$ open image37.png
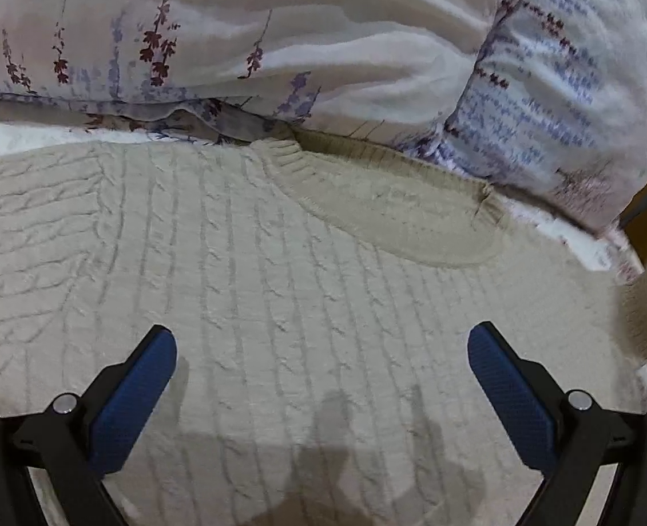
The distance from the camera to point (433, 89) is 221 millimeters.
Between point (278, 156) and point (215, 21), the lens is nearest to point (215, 21).
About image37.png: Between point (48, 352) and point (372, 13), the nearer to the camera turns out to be point (48, 352).
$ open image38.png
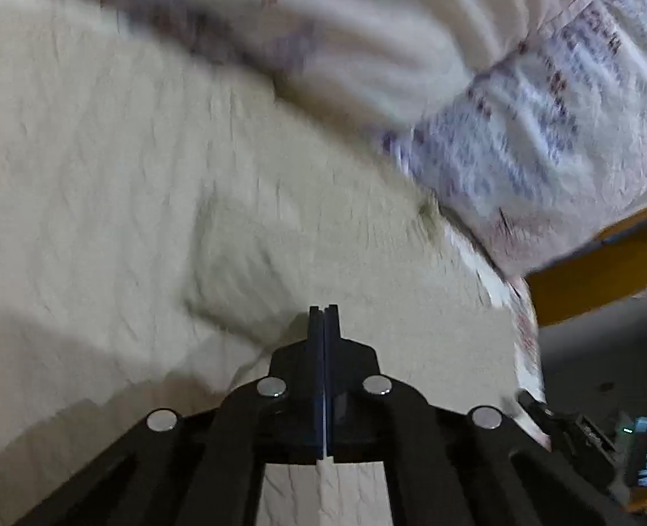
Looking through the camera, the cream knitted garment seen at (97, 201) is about 102 millimeters away.
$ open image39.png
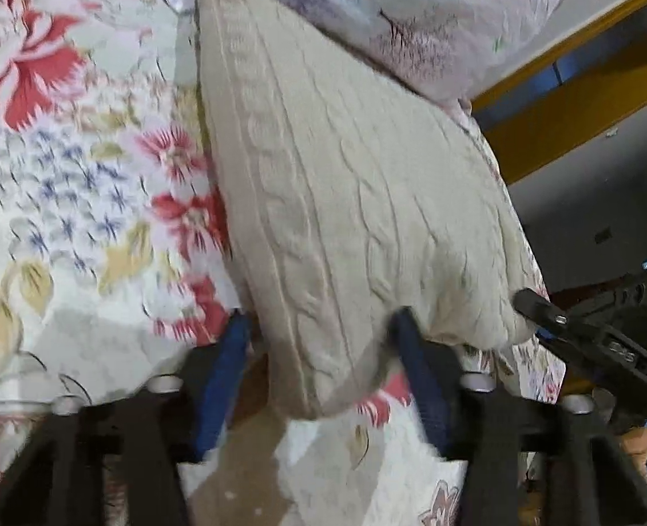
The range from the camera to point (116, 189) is 113 millimeters.
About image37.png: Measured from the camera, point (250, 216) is 186 millimeters away.
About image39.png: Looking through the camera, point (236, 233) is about 123 millimeters away.
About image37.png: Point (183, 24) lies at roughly 142 millimeters from the camera.
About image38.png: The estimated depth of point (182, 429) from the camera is 69 millimeters.
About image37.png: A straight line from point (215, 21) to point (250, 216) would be 110 millimeters long.
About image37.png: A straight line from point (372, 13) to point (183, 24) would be 111 millimeters long.
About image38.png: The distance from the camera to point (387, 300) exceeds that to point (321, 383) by 133 millimeters.
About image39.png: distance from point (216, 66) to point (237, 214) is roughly 76 millimeters
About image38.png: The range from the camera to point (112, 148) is 110 millimeters.
